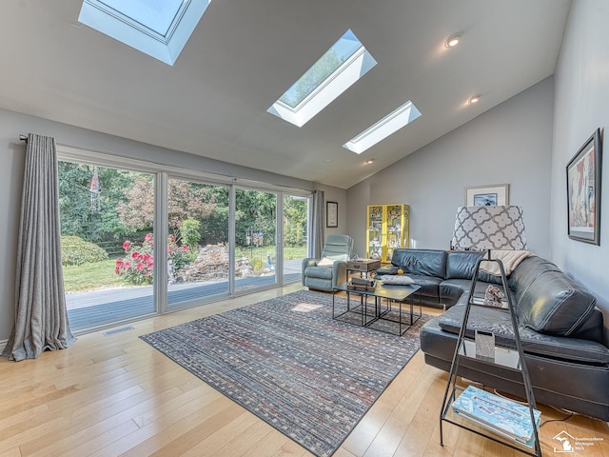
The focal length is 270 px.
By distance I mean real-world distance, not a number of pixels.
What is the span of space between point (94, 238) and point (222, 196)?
176cm

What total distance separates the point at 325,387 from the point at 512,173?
4982 mm

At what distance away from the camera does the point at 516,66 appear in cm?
389

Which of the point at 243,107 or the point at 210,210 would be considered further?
the point at 210,210

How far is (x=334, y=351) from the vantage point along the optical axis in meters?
2.57

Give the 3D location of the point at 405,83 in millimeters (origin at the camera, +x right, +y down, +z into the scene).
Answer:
(1294, -1853, 3492)

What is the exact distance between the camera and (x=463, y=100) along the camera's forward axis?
14.3 feet

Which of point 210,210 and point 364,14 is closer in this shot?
point 364,14

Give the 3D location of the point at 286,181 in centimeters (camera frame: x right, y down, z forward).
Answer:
(-35, -93, 542)

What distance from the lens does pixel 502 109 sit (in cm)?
489

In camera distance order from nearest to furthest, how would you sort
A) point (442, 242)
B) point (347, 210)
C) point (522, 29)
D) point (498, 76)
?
point (522, 29) → point (498, 76) → point (442, 242) → point (347, 210)

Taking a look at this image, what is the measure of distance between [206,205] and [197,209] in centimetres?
15

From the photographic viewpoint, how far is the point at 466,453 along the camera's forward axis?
1438 millimetres

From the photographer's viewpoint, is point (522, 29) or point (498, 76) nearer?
point (522, 29)

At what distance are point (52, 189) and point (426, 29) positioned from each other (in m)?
3.99

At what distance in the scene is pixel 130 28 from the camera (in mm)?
2238

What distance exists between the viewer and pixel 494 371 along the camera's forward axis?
1.82 meters

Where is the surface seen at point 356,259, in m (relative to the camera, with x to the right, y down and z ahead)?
(0.95, 0.57, 5.01)

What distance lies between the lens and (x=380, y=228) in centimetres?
623

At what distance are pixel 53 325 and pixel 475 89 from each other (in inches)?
238

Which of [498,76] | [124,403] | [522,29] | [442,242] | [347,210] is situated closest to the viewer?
[124,403]

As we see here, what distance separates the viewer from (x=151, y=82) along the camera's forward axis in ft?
8.44

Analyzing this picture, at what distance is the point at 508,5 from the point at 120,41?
362 cm
